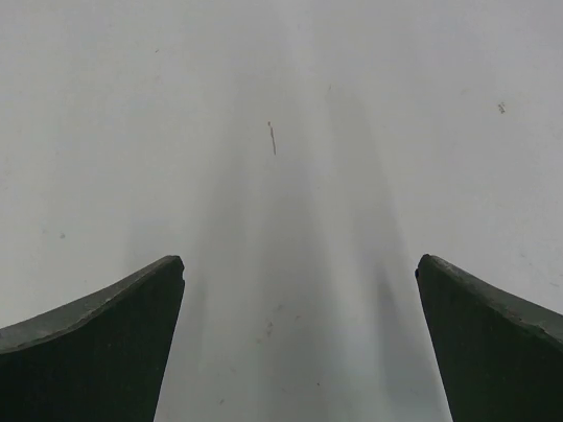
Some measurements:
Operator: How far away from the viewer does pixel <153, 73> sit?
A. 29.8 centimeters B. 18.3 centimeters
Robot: A.
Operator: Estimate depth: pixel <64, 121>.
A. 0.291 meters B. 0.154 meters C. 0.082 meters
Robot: A.
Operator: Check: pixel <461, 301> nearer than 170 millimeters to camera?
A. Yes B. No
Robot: A.
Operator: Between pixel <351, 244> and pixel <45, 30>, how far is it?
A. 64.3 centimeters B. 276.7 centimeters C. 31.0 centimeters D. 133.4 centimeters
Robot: C.
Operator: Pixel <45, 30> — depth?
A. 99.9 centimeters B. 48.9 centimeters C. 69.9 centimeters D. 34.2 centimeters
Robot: D.
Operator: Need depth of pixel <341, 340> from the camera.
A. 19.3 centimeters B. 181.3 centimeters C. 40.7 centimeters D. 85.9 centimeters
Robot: A.
